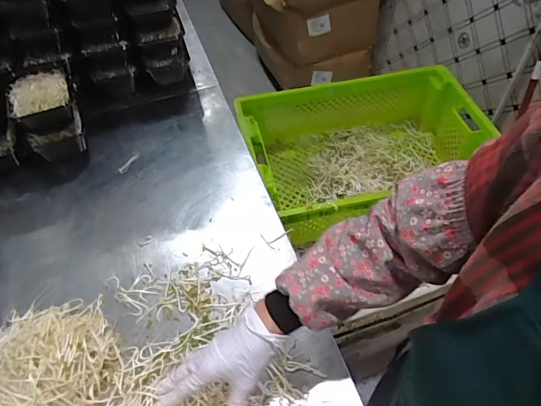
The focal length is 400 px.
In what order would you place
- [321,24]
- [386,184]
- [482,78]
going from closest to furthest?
[386,184] → [482,78] → [321,24]

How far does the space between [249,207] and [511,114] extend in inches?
49.61

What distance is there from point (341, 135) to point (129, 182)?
2.177 ft

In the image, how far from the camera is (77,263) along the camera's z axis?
71.3cm

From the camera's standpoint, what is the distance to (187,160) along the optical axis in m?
0.859

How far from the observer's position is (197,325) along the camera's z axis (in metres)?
0.634

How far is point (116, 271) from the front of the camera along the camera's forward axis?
2.287ft

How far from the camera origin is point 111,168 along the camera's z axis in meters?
0.850

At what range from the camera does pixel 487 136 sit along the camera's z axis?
106.8 centimetres

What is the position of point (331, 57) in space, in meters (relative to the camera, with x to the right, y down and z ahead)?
(0.323, -0.771, 2.126)

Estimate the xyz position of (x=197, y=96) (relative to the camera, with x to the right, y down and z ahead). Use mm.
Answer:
(-181, -264, 1001)

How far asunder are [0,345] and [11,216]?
304 millimetres

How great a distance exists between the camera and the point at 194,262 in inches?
27.77

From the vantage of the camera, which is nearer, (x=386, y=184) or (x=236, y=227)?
(x=236, y=227)

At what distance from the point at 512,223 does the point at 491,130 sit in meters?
0.922

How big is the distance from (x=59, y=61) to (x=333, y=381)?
85.5 centimetres

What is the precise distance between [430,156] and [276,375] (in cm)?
83.6

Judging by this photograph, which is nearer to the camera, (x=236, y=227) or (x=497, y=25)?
(x=236, y=227)

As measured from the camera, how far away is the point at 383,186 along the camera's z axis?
1.096m

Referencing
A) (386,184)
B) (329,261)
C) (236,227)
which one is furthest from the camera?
(386,184)

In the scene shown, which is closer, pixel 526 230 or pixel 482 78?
pixel 526 230

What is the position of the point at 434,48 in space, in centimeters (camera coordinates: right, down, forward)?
(72.8, -68.4, 178.3)

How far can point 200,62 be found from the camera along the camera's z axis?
3.478 feet
